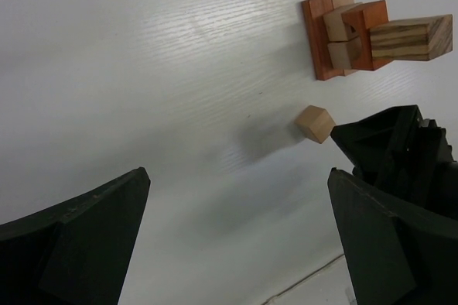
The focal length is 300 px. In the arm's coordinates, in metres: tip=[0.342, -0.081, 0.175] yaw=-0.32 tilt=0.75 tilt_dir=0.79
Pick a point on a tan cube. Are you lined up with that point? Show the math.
Tan cube: pixel (315, 122)
Where the gripper would land if lowered straight down: (176, 123)
Error right in the image ≈ 0.147 m
Error up in the image ≈ -0.005 m
Image right, in the arm's axes = (cos(yaw), sin(yaw)) = (cos(-0.32), sin(-0.32)) = (0.949, -0.315)
Image up, in the arm's axes = (-sin(yaw), cos(yaw)) = (0.315, 0.949)
Move = error right × image right + error up × image up = 0.147 × (0.949, -0.315) + (-0.005) × (0.315, 0.949) = (0.138, -0.051) m
Target = tip + move = (0.342, -0.081) + (0.138, -0.051) = (0.480, -0.132) m
Distance to move = √(0.138² + (-0.051)²) = 0.147 m
Lined up (within 0.02 m)? 0.147 ≥ 0.02, so no
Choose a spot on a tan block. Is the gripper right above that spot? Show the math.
Tan block: pixel (346, 52)
Where the gripper would land if lowered straight down: (176, 123)
Error right in the image ≈ 0.172 m
Error up in the image ≈ 0.070 m
Image right, in the arm's axes = (cos(yaw), sin(yaw)) = (cos(-0.32), sin(-0.32)) = (0.949, -0.315)
Image up, in the arm's axes = (-sin(yaw), cos(yaw)) = (0.315, 0.949)
Move = error right × image right + error up × image up = 0.172 × (0.949, -0.315) + 0.070 × (0.315, 0.949) = (0.185, 0.012) m
Target = tip + move = (0.342, -0.081) + (0.185, 0.012) = (0.527, -0.069) m
Distance to move = √(0.185² + 0.012²) = 0.185 m
Lined up (within 0.02 m)? 0.185 ≥ 0.02, so no
